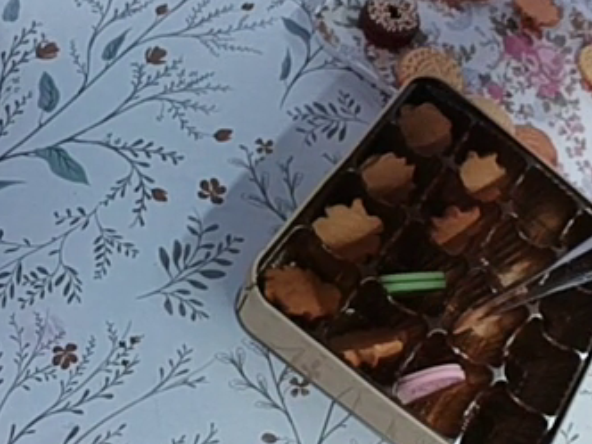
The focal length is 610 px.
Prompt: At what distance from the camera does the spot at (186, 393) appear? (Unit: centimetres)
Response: ~31.0cm

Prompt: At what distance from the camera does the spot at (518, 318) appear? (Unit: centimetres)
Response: ~31.8cm

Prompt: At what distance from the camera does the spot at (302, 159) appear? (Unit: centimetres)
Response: ~37.9cm

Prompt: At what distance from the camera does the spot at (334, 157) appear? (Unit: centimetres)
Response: ~38.4cm

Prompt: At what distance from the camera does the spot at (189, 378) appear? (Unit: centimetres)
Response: ~31.3cm

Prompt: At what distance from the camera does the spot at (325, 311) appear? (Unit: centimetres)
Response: ~30.5cm

